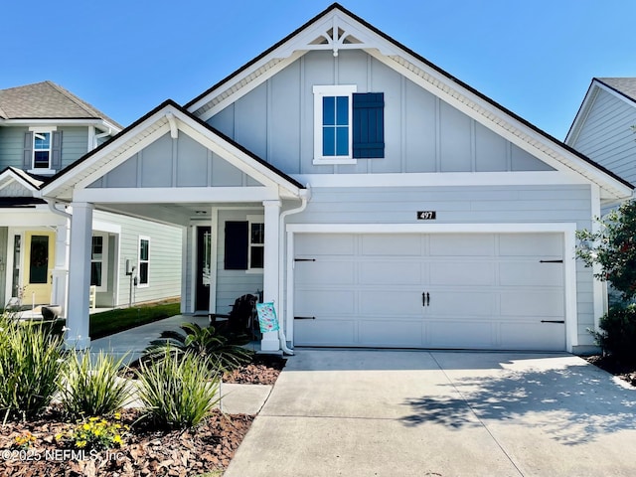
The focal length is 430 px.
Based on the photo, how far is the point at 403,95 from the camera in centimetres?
827

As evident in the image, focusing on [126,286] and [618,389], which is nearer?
[618,389]

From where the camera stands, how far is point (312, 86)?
841 centimetres

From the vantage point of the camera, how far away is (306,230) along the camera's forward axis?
8180 millimetres

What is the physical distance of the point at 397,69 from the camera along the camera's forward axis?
27.1ft

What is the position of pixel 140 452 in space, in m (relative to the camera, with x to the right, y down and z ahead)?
(-1.43, 1.72, 3.49)

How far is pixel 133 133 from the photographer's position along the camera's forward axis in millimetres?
7277

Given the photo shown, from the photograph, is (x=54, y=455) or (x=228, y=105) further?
(x=228, y=105)

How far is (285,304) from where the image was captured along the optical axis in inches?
319

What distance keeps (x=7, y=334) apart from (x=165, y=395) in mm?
2107

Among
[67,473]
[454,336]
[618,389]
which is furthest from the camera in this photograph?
[454,336]

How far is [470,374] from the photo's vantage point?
6.37 meters

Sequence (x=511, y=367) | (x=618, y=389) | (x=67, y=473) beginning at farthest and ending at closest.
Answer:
1. (x=511, y=367)
2. (x=618, y=389)
3. (x=67, y=473)

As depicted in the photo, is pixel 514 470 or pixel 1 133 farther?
pixel 1 133

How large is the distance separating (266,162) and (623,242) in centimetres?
585

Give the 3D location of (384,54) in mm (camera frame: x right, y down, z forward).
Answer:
(1231, -3434, 8070)

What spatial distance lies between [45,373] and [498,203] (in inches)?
290

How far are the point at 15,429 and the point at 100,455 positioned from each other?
3.35 feet

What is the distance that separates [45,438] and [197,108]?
6.33 m

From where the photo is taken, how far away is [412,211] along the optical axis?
319 inches

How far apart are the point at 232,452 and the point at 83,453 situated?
1.16 metres

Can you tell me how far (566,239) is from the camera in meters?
7.88

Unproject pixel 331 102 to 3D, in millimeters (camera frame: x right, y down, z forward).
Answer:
(261, -2634, 8414)
